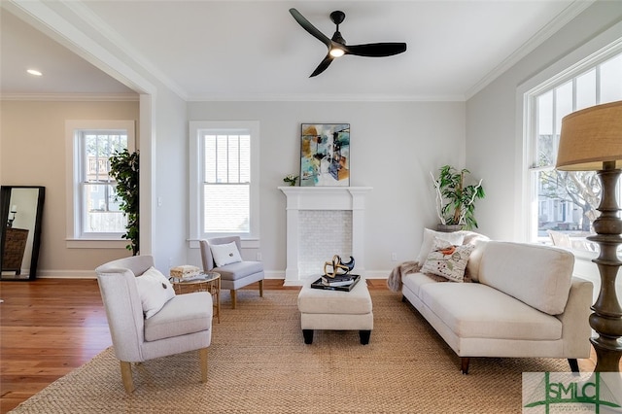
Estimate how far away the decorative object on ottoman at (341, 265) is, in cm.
275.4
